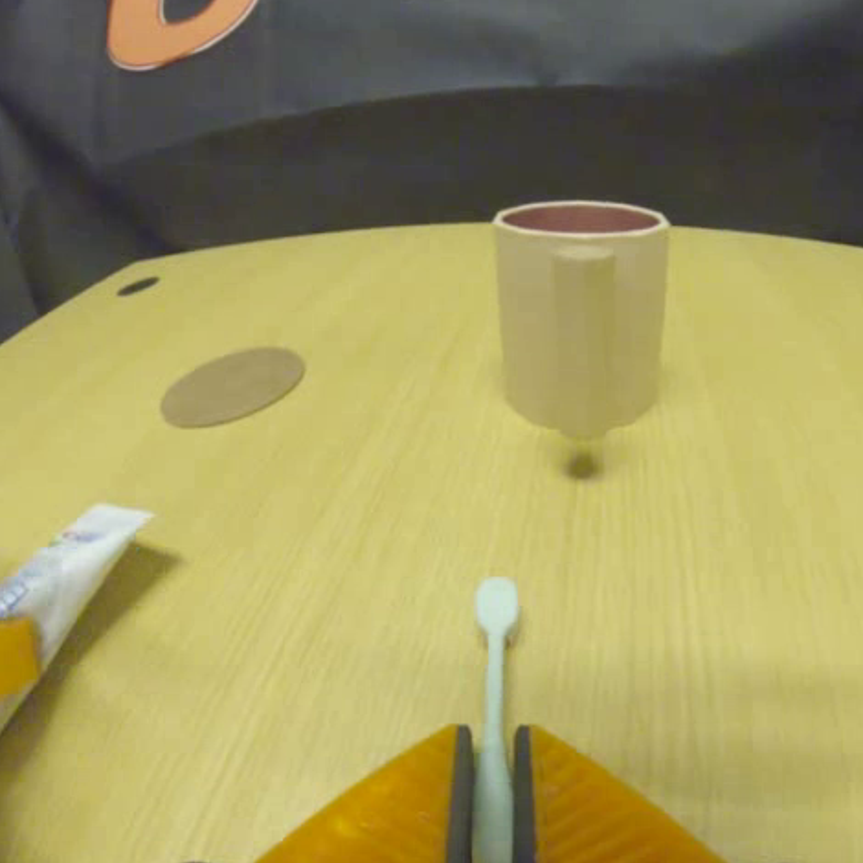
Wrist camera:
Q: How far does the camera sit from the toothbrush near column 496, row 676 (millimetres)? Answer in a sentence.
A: The toothbrush near column 496, row 676 sits 164mm from the camera.
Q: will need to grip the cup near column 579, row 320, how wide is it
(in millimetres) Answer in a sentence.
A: The cup near column 579, row 320 measures 70mm across.
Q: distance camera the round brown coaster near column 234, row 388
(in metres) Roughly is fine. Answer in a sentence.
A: Measured from the camera, the round brown coaster near column 234, row 388 is 0.33m away.
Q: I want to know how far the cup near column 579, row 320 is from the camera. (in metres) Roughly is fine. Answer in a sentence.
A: The cup near column 579, row 320 is at a depth of 0.20m.
